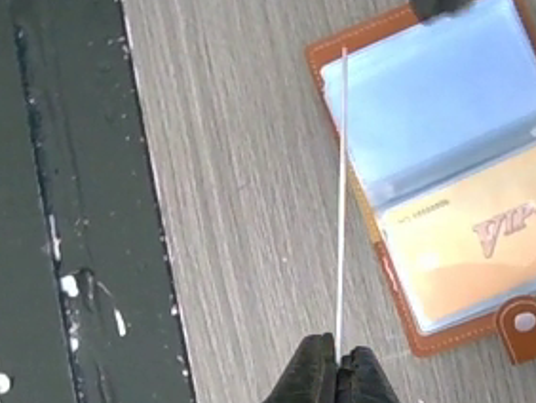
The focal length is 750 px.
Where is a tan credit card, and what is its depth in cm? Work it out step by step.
Location: (519, 221)
Opposite edges: (469, 176), (517, 286)
Apparent size = √((517 - 469)² + (286 - 176)²) = 120 px
Actual size ≈ 5.4 cm
Distance = focal length · actual size / apparent size = 750 · 5.4 / 120 = 33.8 cm
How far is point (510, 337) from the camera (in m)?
0.315
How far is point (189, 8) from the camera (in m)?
0.378
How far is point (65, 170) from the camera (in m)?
0.385
